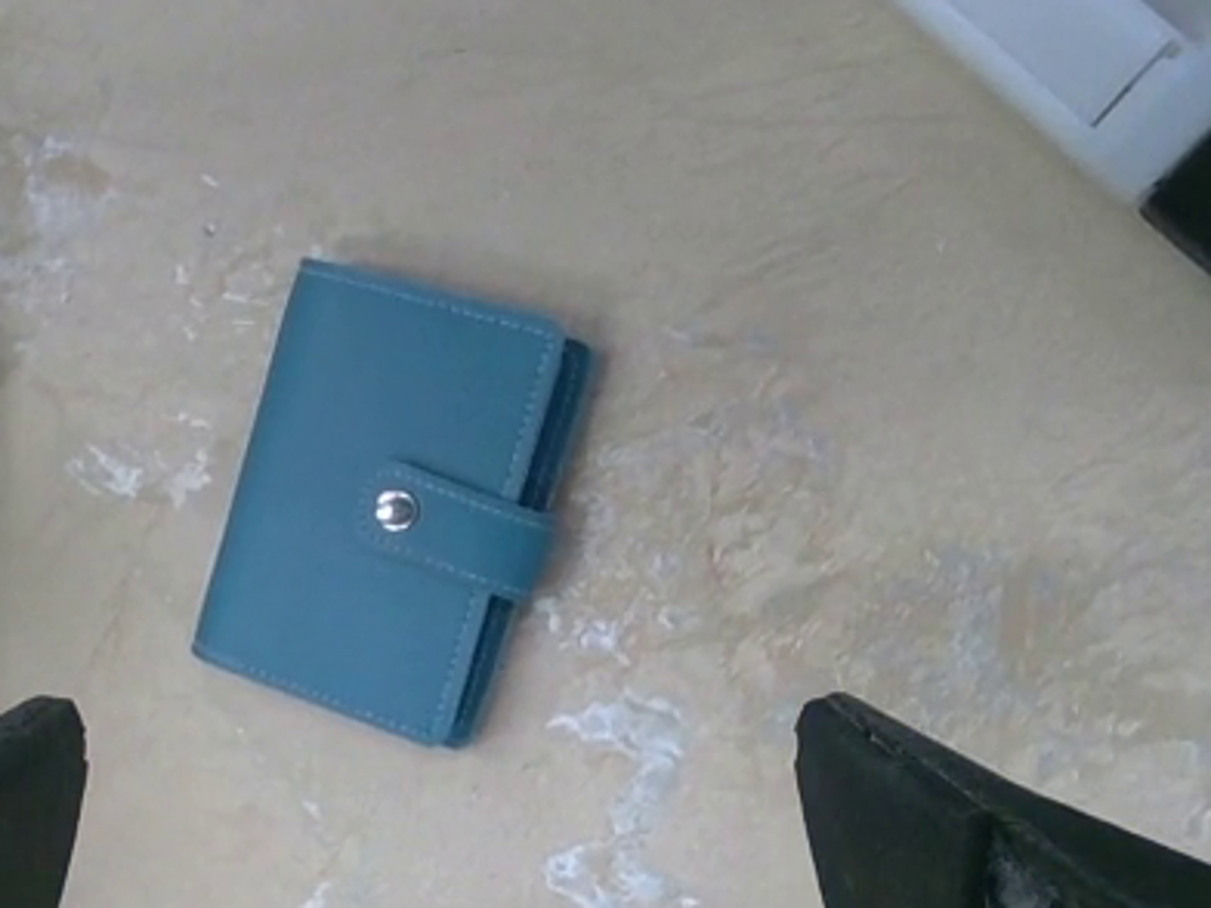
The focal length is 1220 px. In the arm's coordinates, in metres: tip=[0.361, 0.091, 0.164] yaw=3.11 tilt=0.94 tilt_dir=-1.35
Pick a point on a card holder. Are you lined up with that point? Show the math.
Card holder: pixel (396, 545)
Spot straight below the gripper: (651, 658)
Offset right in the picture ≈ -0.056 m
Offset up in the picture ≈ 0.027 m
Picture right, in the arm's axes = (cos(yaw), sin(yaw)) = (cos(3.11), sin(3.11)) = (-1.000, 0.032)
Picture up, in the arm's axes = (-sin(yaw), cos(yaw)) = (-0.032, -1.000)
Move = offset right × picture right + offset up × picture up = -0.056 × (-1.000, 0.032) + 0.027 × (-0.032, -1.000) = (0.055, -0.029) m
Target = tip + move = (0.361, 0.091) + (0.055, -0.029) = (0.416, 0.062) m
Length of the move = √(0.055² + (-0.029)²) = 0.062 m
Lined up (within 0.02 m)? 0.062 ≥ 0.02, so no
